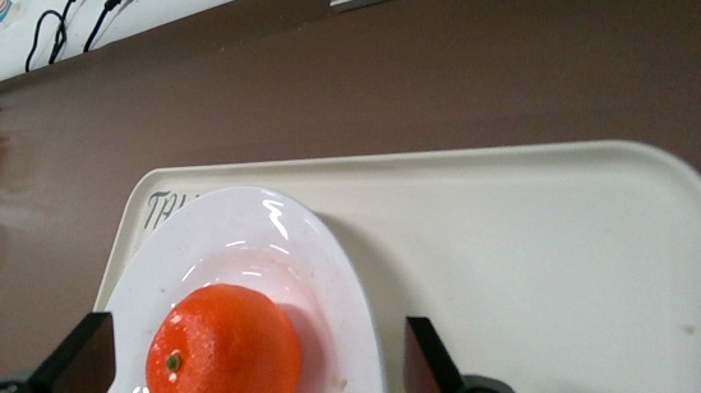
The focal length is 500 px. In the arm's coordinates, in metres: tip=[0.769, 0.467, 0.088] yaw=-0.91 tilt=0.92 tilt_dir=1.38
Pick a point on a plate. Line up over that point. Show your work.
Plate: at (250, 237)
Where the gripper would land: (370, 347)
Offset right in the picture ≈ -0.086 m
Offset up in the picture ≈ 0.073 m
Picture right, in the arm's axes = (cos(yaw), sin(yaw)) = (cos(-0.91), sin(-0.91)) = (0.614, -0.790)
Picture up, in the arm's axes = (-sin(yaw), cos(yaw)) = (0.790, 0.614)
Move = offset right · picture right + offset up · picture up = -0.086 · (0.614, -0.790) + 0.073 · (0.790, 0.614) = (0.005, 0.113) m
New position = tip + move = (0.769, 0.467) + (0.005, 0.113) = (0.774, 0.580) m
Distance to move = √(0.005² + 0.113²) = 0.113 m
Lined up before the move (within 0.02 m)? 0.113 ≥ 0.02, so no
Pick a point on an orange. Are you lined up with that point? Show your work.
Orange: at (222, 369)
Where the gripper would land: (370, 347)
Offset right in the picture ≈ -0.050 m
Offset up in the picture ≈ -0.007 m
Picture right, in the arm's axes = (cos(yaw), sin(yaw)) = (cos(-0.91), sin(-0.91)) = (0.614, -0.790)
Picture up, in the arm's axes = (-sin(yaw), cos(yaw)) = (0.790, 0.614)
Move = offset right · picture right + offset up · picture up = -0.050 · (0.614, -0.790) + (-0.007) · (0.790, 0.614) = (-0.036, 0.035) m
New position = tip + move = (0.769, 0.467) + (-0.036, 0.035) = (0.733, 0.502) m
Distance to move = √((-0.036)² + 0.035²) = 0.050 m
Lined up (within 0.02 m)? 0.050 ≥ 0.02, so no
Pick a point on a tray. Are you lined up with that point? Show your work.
Tray: at (549, 259)
Where the gripper would land: (370, 347)
Offset right in the picture ≈ 0.073 m
Offset up in the picture ≈ 0.027 m
Picture right, in the arm's axes = (cos(yaw), sin(yaw)) = (cos(-0.91), sin(-0.91)) = (0.614, -0.790)
Picture up, in the arm's axes = (-sin(yaw), cos(yaw)) = (0.790, 0.614)
Move = offset right · picture right + offset up · picture up = 0.073 · (0.614, -0.790) + 0.027 · (0.790, 0.614) = (0.066, -0.041) m
New position = tip + move = (0.769, 0.467) + (0.066, -0.041) = (0.835, 0.426) m
Distance to move = √(0.066² + (-0.041)²) = 0.078 m
Lined up (within 0.02 m)? 0.078 ≥ 0.02, so no
